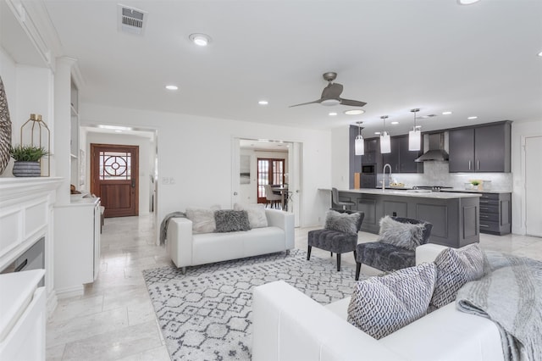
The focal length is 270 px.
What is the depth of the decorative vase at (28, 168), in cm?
184.8
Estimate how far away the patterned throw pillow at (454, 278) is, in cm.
139.9
